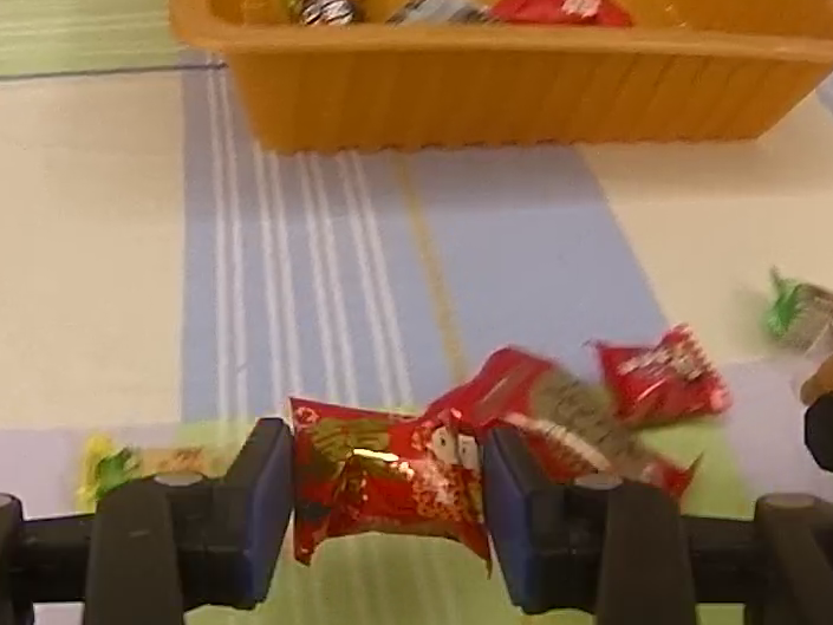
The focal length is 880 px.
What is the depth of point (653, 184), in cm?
31.9
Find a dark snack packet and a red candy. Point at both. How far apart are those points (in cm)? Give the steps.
Dark snack packet: pixel (570, 428), depth ≈ 19.0 cm
Red candy: pixel (668, 379), depth ≈ 22.4 cm
Gap in the image plane ≈ 3.4 cm
Depth gap = 22.4 - 19.0 = 3.4 cm
Total distance = √(gap in the image plane² + depth gap²) = √(3.4² + 3.4²) = 4.8 cm
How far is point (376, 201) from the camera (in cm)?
29.5
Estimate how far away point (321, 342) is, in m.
0.25
